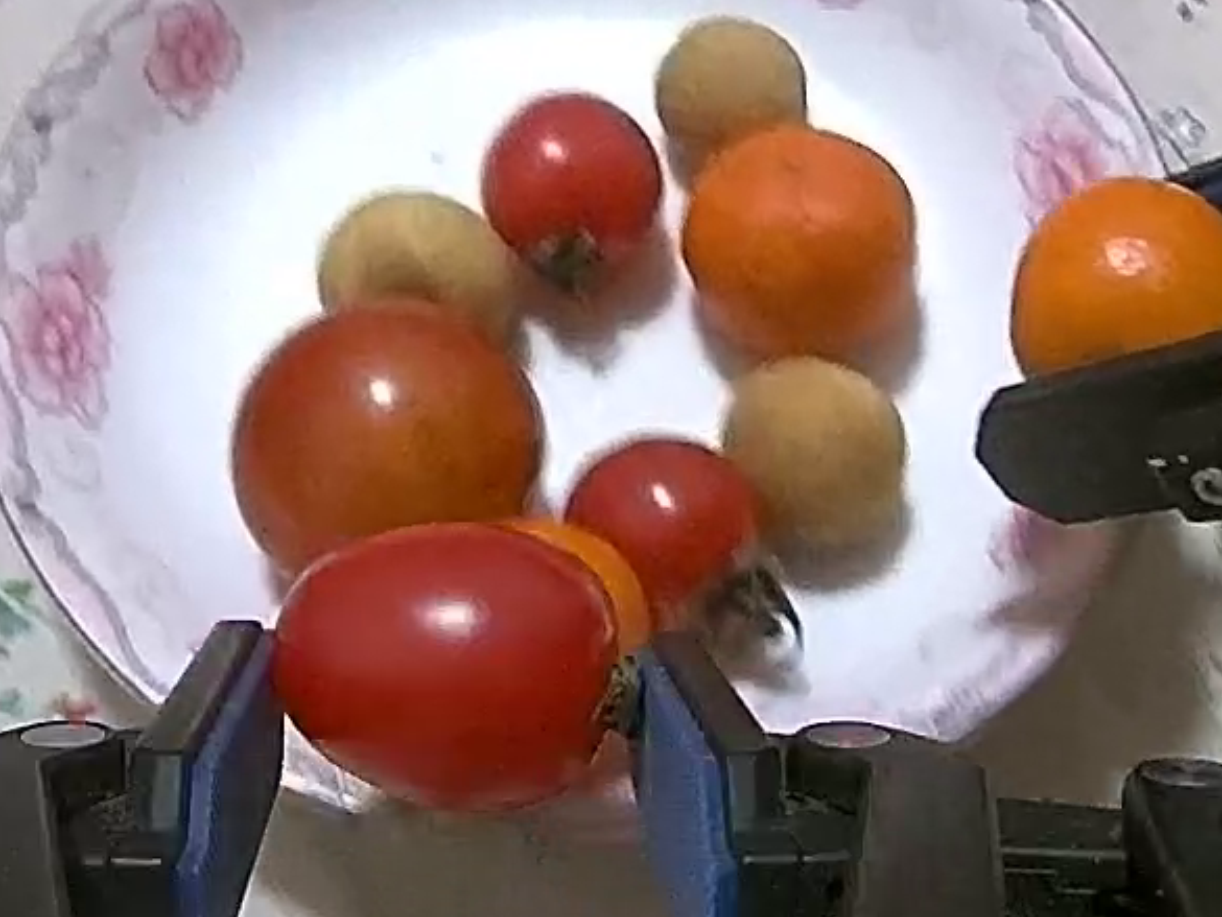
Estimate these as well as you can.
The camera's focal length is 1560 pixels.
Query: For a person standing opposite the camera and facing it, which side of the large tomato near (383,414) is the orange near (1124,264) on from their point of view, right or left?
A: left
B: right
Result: A
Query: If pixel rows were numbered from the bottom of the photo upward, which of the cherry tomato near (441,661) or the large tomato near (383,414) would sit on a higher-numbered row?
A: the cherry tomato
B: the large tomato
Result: B
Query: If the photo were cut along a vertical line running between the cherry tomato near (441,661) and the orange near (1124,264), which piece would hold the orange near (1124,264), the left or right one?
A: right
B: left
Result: A
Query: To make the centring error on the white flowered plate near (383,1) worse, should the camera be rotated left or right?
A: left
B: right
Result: B
